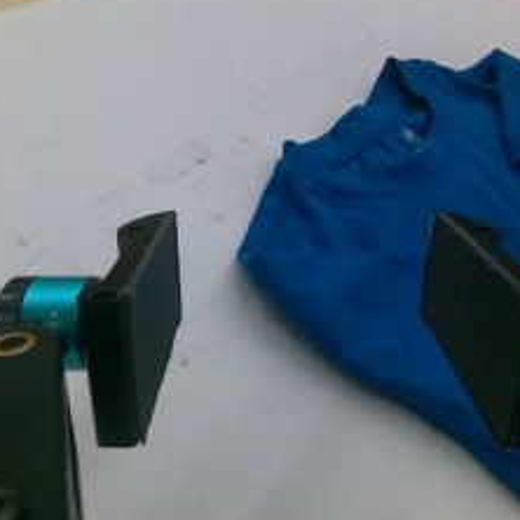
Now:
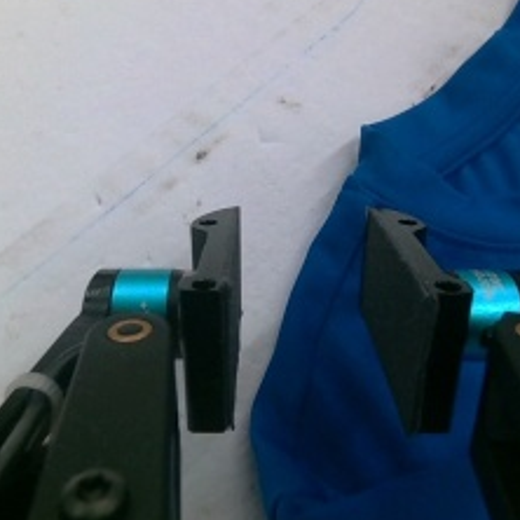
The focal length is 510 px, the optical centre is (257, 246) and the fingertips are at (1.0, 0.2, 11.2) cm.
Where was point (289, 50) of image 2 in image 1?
[245, 116]
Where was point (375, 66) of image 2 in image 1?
[293, 123]
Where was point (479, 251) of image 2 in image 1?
[348, 196]
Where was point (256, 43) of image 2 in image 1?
[227, 113]
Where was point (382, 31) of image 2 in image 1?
[297, 108]
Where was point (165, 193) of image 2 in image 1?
[183, 176]
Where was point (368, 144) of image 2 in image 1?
[289, 152]
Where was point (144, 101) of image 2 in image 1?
[167, 137]
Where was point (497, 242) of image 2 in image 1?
[356, 192]
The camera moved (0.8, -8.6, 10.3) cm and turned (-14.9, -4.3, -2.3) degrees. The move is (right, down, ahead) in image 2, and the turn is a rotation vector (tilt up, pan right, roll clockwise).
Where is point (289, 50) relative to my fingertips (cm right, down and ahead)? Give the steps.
Same point in image 1: (245, 116)
Lens distortion: small
Without the rotation = (245, 116) rotated by (14.9, 4.3, 2.3) degrees = (293, -39)
Disparity in y = -39 - 50 = -89 px
Pixels from centre = -39 - 246 = -285 px
Depth = (focal length * move down - pixels from centre * move ahead) / disparity = (510 * (-8.6) - (-285) * 10.3) / (-89) = (-4386 - (-2935.5)) / (-89) = -1450.5 / (-89) = 16.3 cm
Right of the camera = (x - centre x) * depth / focal length = (289 - 257) * 16.3 / 510 = 1.0 cm
Down from the camera = (y - centre y) * depth / focal length = (50 - 246) * 16.3 / 510 = -6.3 cm
From the fingertips = (right, down, depth) - fingertips = (1.0, -6.3, 16.3) - (1.0, 0.2, 11.2) = (0.0, -6.5, 5.1) cm
Is that point where the fingertips would close? no
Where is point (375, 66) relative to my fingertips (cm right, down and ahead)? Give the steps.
Same point in image 1: (293, 123)
Lens distortion: small
Without the rotation = (293, 123) rotated by (14.9, 4.3, 2.3) degrees = (346, -30)
Disparity in y = -30 - 66 = -96 px
Pixels from centre = -30 - 246 = -276 px
Depth = (focal length * move down - pixels from centre * move ahead) / disparity = (510 * (-8.6) - (-276) * 10.3) / (-96) = (-4386 - (-2842.8)) / (-96) = -1543.2 / (-96) = 16.1 cm
Right of the camera = (x - centre x) * depth / focal length = (375 - 257) * 16.1 / 510 = 3.7 cm
Down from the camera = (y - centre y) * depth / focal length = (66 - 246) * 16.1 / 510 = -5.7 cm
From the fingertips = (right, down, depth) - fingertips = (3.7, -5.7, 16.1) - (1.0, 0.2, 11.2) = (2.7, -5.9, 4.9) cm
Is that point where the fingertips would close? no
